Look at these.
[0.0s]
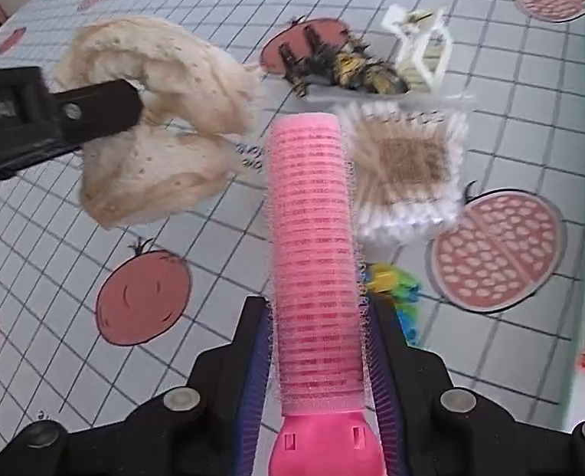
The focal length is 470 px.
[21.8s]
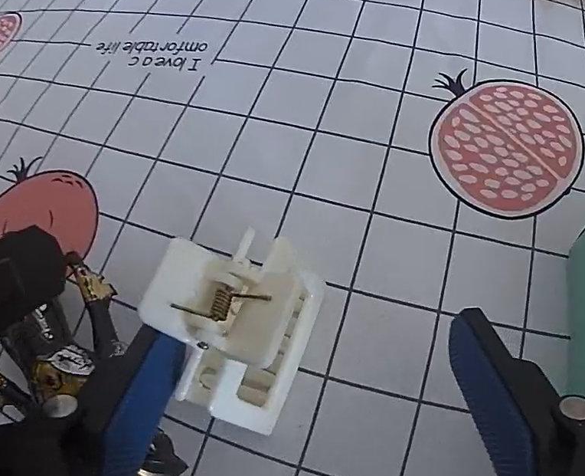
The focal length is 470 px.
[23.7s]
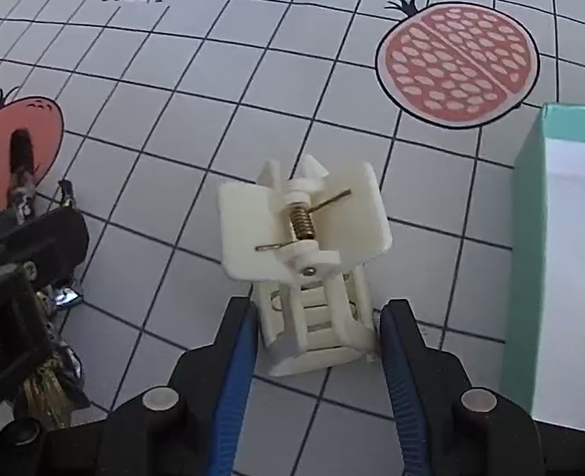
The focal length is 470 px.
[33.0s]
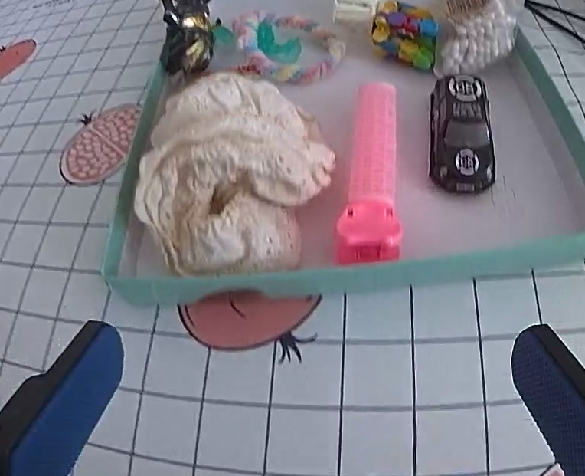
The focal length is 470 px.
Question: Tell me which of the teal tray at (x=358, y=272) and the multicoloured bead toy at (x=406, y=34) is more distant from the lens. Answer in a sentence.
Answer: The multicoloured bead toy is farther.

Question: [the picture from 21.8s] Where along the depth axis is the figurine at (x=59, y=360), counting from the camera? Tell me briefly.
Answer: Estimated at 116 mm.

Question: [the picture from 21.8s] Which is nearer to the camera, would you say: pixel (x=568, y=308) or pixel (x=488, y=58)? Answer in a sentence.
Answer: Pixel (x=568, y=308) is closer to the camera.

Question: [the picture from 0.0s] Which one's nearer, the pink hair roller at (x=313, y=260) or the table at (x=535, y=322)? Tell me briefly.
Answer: The pink hair roller, I think.

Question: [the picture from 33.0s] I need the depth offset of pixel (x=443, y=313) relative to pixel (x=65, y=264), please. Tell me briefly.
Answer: Close to -42 mm.

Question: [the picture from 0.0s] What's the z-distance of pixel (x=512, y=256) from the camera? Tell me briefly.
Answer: Depth: 204 mm.

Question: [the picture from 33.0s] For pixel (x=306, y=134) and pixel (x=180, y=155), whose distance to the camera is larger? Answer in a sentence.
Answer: I think pixel (x=306, y=134).

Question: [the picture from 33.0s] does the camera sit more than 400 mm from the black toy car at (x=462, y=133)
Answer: No.

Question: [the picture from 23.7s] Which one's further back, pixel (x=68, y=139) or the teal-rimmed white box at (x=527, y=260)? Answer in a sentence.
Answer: It's pixel (x=68, y=139).

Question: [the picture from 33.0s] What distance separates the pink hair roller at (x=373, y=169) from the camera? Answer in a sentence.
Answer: The camera is 206 mm from the pink hair roller at (x=373, y=169).

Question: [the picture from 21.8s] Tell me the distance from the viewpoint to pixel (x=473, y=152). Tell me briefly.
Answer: 165 mm.

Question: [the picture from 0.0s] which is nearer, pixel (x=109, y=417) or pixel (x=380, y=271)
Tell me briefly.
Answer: Pixel (x=380, y=271), by the look of it.

